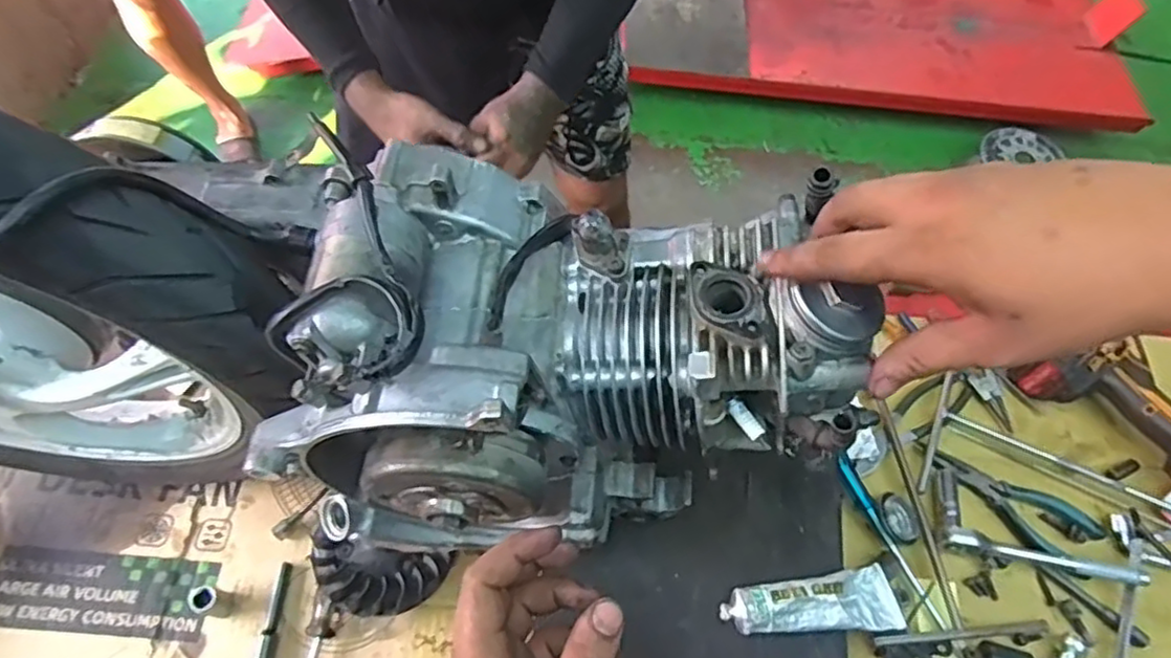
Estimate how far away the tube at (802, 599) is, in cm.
49.7
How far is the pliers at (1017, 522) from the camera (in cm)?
71.6
